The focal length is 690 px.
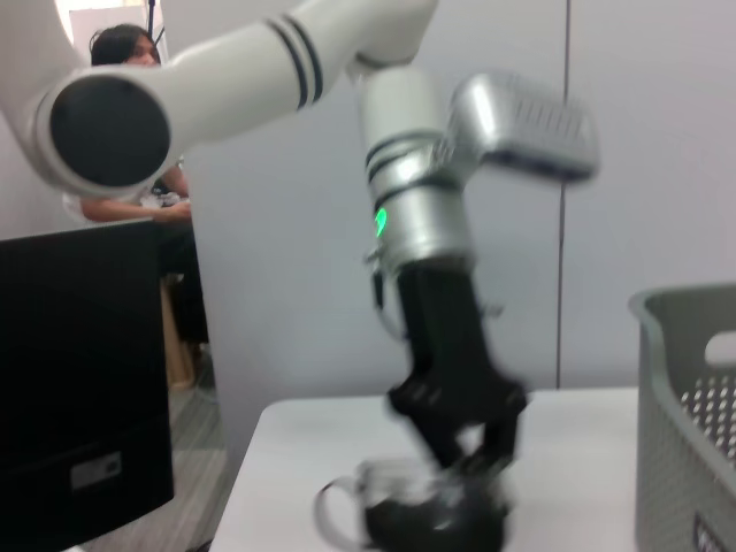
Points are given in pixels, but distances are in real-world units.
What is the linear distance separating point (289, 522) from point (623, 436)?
31.9 centimetres

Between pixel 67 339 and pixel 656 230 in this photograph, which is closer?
pixel 67 339

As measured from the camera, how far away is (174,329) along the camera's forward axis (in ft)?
8.237

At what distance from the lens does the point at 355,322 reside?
2.511 feet

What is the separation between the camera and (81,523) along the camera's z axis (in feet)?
2.369

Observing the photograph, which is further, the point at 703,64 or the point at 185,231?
the point at 185,231

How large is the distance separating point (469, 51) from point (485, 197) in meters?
0.144

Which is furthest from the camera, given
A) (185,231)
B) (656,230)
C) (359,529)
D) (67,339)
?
(185,231)

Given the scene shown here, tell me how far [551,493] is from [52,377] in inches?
17.60

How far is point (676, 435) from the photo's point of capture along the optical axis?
15.79 inches

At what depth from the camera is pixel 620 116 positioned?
2.242 ft

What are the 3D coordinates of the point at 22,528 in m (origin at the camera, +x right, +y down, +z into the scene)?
(-0.341, 0.240, 0.678)

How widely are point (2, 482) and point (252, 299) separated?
289mm

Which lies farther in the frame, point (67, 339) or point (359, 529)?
point (67, 339)

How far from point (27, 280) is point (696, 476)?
0.515m

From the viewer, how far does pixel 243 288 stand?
75.8 cm

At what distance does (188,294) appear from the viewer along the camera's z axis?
2465 millimetres

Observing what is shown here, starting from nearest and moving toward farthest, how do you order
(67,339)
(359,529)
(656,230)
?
(359,529) < (67,339) < (656,230)

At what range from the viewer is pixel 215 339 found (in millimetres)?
779

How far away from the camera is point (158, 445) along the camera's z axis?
2.447 feet

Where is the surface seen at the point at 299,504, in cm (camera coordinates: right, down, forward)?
(-6.4, 18.7, 58.4)

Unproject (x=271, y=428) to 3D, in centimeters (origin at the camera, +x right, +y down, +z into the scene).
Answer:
(-10.6, 15.1, 70.9)

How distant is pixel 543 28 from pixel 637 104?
0.119 metres
